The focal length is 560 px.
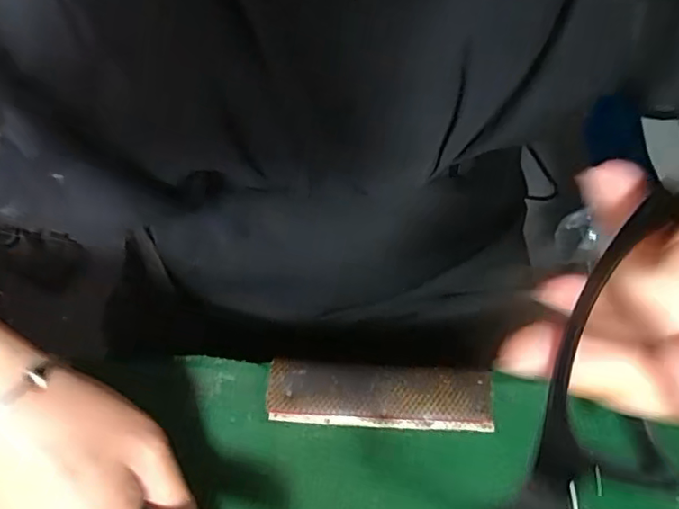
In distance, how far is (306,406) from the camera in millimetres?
294

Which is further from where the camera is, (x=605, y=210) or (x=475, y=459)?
(x=475, y=459)

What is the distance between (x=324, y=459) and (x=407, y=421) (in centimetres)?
4.7

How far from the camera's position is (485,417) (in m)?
0.291

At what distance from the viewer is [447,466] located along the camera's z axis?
0.930 ft

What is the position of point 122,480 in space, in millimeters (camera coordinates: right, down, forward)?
(-78, 82, 201)

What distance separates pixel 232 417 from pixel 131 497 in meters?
0.095

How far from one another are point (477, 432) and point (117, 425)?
177mm

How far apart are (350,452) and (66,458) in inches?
5.56

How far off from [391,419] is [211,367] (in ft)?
0.335

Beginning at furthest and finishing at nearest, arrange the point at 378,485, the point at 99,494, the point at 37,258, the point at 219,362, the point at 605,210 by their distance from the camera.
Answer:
the point at 37,258 > the point at 219,362 > the point at 378,485 > the point at 99,494 > the point at 605,210

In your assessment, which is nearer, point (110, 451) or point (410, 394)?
point (110, 451)

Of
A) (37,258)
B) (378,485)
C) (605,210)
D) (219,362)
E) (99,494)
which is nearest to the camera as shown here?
(605,210)

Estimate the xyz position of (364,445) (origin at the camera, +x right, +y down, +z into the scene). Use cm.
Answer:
(1.3, 9.9, 28.8)

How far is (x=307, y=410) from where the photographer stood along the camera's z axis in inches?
11.55

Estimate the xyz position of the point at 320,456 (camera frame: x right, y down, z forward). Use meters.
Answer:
(-0.010, 0.103, 0.285)

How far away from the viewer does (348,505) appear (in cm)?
27.4

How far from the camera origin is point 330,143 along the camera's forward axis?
0.249 m

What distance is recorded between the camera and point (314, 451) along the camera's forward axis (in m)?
0.286

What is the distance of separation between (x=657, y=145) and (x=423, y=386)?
1.740 feet

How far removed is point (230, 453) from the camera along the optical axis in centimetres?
28.6

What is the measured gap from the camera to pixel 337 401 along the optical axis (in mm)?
295

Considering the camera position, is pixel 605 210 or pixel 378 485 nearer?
pixel 605 210
